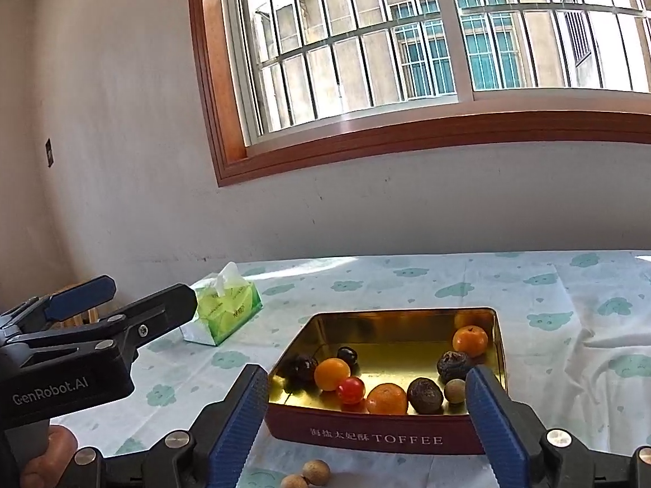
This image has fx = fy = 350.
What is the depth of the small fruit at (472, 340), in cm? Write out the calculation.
True size ≈ 4.1 cm
Edges: (454, 333), (487, 346)
Apparent size = sqrt((487 - 454)^2 + (346 - 333)^2) = 35 px
Distance from the camera = focal length * true size / apparent size = 350 * 4.1 / 35 = 41.0 cm
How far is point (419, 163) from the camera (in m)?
0.76
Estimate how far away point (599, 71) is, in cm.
64.7
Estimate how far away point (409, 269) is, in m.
0.67
